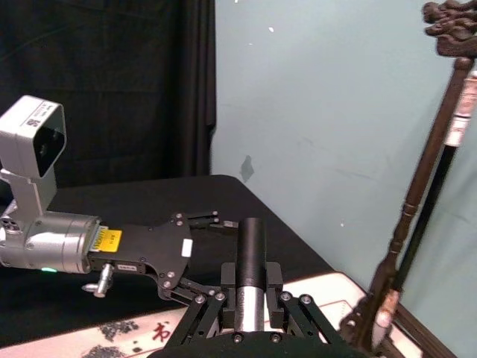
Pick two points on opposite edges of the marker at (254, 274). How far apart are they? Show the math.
Real size ≈ 1.6 cm
Opposite edges: (235, 274), (265, 275)
Size in the image = √((265 - 235)² + (275 - 274)²) = 30 px
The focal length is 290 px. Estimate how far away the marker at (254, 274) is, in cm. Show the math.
Distance = focal length · real size / size in the image = 290 · 1.6 / 30 = 15.5 cm
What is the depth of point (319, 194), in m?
0.52
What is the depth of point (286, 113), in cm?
58.4
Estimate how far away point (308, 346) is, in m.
0.11
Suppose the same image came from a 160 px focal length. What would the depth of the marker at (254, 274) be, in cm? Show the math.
Distance = focal length · real size / size in the image = 160 · 1.6 / 30 = 8.5 cm
